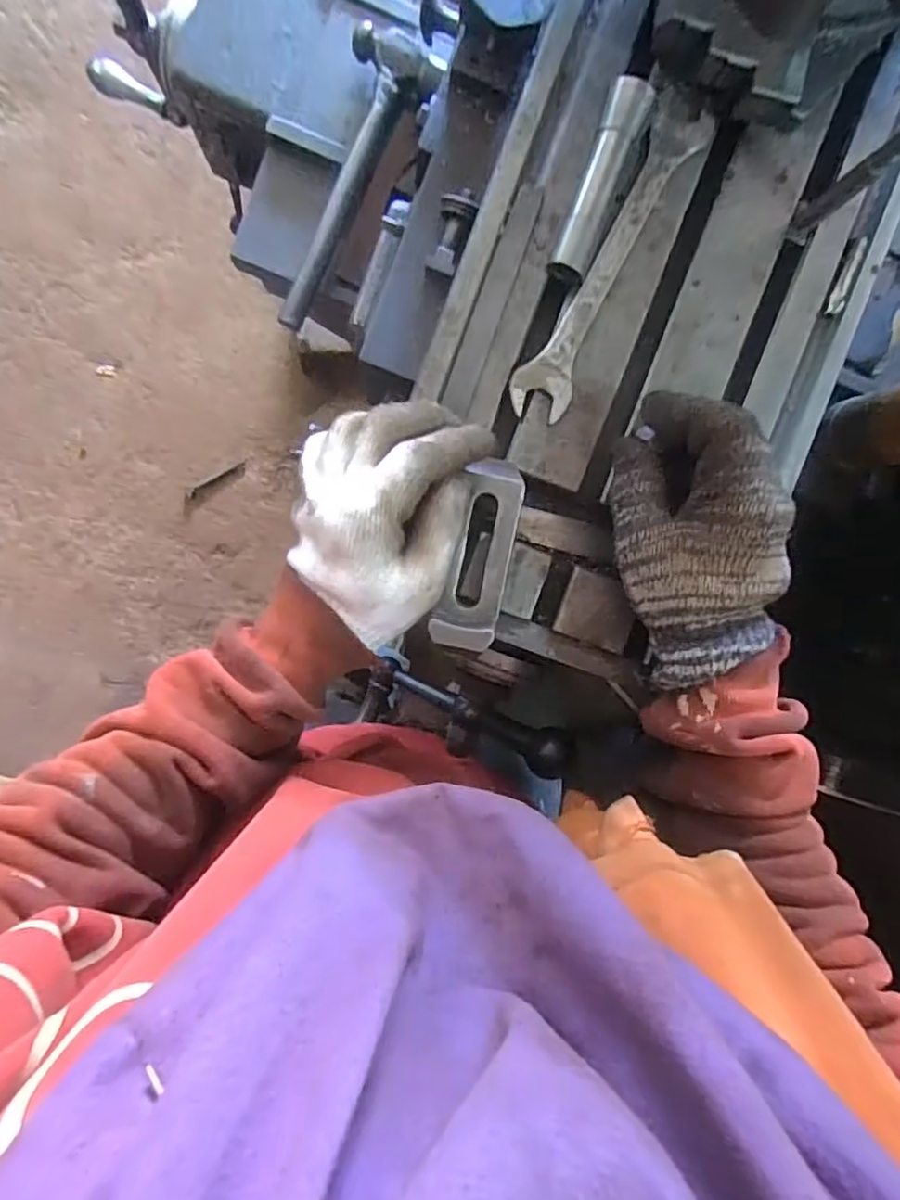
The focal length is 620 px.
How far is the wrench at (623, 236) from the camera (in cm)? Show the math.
Opposite edges: (684, 104), (517, 417)
Physical size across the view ≈ 21.6 cm
Size in the image = sqrt((684 - 517)^2 + (417 - 104)^2) = 355 px
Distance from the camera = focal length * physical size / size in the image = 620 * 21.6 / 355 = 37.7 cm
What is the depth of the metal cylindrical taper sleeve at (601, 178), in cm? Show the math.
Opposite edges: (639, 77), (567, 281)
Physical size across the view ≈ 12.6 cm
Size in the image = sqrt((639 - 567)^2 + (281 - 77)^2) = 216 px
Distance from the camera = focal length * physical size / size in the image = 620 * 12.6 / 216 = 36.2 cm
